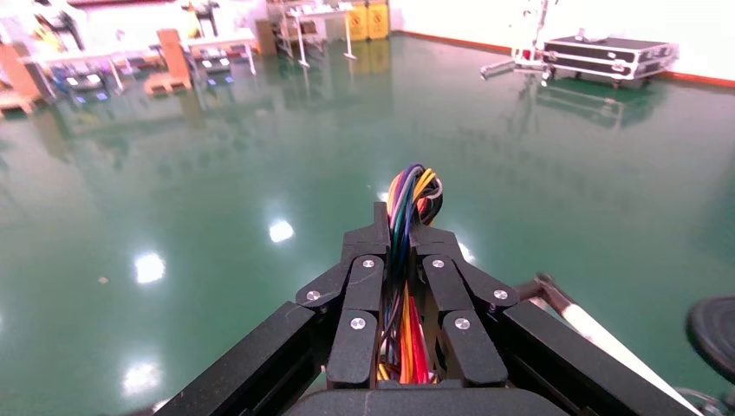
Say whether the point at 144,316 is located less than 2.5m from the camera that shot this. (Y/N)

Y

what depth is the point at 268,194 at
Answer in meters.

The camera sees the point at 268,194 at a depth of 2.61m.

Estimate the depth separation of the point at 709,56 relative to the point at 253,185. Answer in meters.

Compared with the point at 253,185, the point at 709,56 is farther from the lens by 1.21m.

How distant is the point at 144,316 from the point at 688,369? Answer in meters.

The Euclidean distance from the point at 688,369 to the point at 144,316 measures 2.24m.

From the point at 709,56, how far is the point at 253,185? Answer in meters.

The estimated distance from the point at 253,185 to the point at 709,56 is 4.77m.

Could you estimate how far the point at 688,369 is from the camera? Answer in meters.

The estimated depth of the point at 688,369 from the camera is 1.37m.

